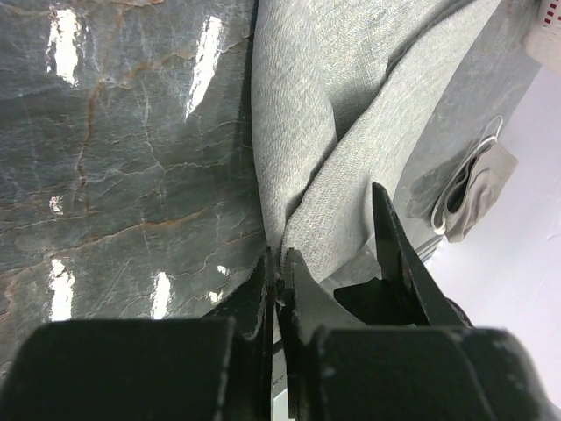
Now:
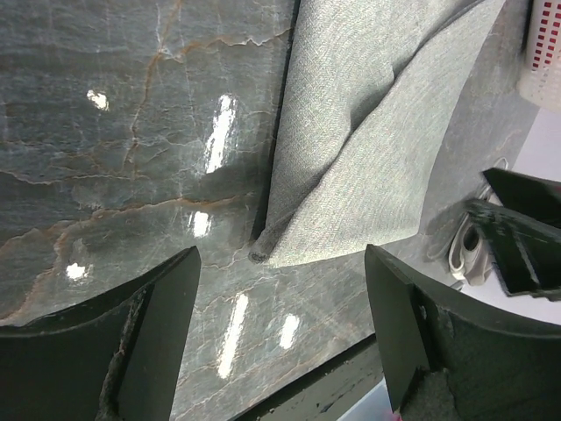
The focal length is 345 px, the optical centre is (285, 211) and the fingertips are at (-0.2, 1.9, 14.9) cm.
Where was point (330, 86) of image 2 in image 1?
[311, 97]
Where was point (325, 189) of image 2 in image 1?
[311, 207]
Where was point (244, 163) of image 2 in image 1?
[213, 176]
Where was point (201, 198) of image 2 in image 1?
[165, 218]
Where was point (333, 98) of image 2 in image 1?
[315, 108]
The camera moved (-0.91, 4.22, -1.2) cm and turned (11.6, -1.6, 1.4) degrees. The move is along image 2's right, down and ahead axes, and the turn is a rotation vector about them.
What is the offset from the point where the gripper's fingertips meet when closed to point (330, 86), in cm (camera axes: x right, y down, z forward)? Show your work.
In image 1: (311, 97)
Lens distortion: small
With the camera's turn undone = (311, 97) rotated by (-11.6, 1.6, -1.4) degrees = (318, 170)
Shift in y = 170 - 86 = 84 px
Pixels from centre = 170 - 211 = -41 px
Depth = (focal length * move down - pixels from centre * move ahead) / shift = (345 * 4.22 - (-41) * (-1.2)) / 84 = (1455.9 - 49.2) / 84 = 1406.7 / 84 = 16.7 cm
Right of the camera = (x - centre x) * depth / focal length = (330 - 285) * 16.7 / 345 = 2.2 cm
Down from the camera = (y - centre y) * depth / focal length = (86 - 211) * 16.7 / 345 = -6.1 cm
Offset = (right, down, depth) - fingertips = (2.2, -6.1, 16.7) - (-0.2, 1.9, 14.9) = (2.4, -8.0, 1.8) cm
Would closing now pinch that exact spot? no
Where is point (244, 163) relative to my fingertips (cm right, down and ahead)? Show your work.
In image 1: (213, 176)
Lens distortion: small
With the camera's turn undone = (213, 176) rotated by (-11.6, 1.6, -1.4) degrees = (223, 248)
Shift in y = 248 - 163 = 85 px
Pixels from centre = 248 - 211 = 37 px
Depth = (focal length * move down - pixels from centre * move ahead) / shift = (345 * 4.22 - 37 * (-1.2)) / 85 = (1455.9 - (-44.4)) / 85 = 1500.3 / 85 = 17.7 cm
Right of the camera = (x - centre x) * depth / focal length = (244 - 285) * 17.7 / 345 = -2.1 cm
Down from the camera = (y - centre y) * depth / focal length = (163 - 211) * 17.7 / 345 = -2.5 cm
Offset = (right, down, depth) - fingertips = (-2.1, -2.5, 17.7) - (-0.2, 1.9, 14.9) = (-1.9, -4.4, 2.8) cm
Would closing now pinch that exact spot? no
